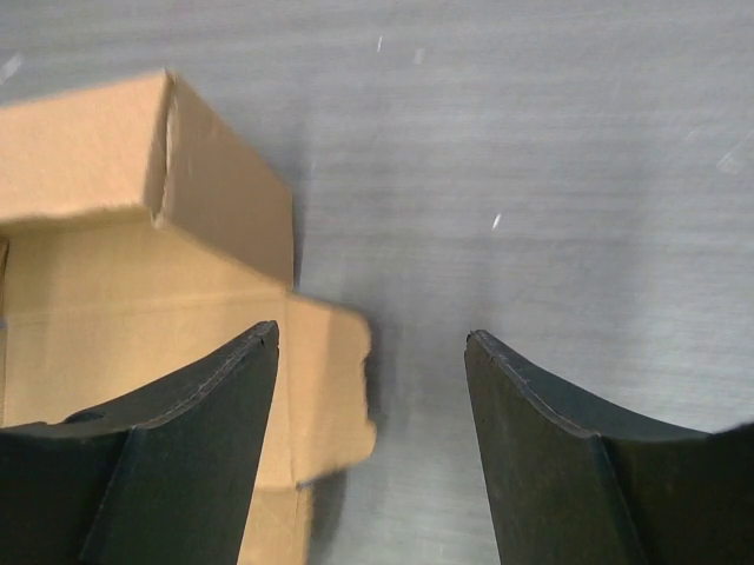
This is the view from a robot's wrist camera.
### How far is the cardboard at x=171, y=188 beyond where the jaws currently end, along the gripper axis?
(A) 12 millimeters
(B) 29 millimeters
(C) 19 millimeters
B

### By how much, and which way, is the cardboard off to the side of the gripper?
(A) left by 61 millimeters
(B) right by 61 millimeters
A

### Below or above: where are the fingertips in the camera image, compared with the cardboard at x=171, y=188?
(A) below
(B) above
A

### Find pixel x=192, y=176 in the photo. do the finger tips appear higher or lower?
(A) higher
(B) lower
B

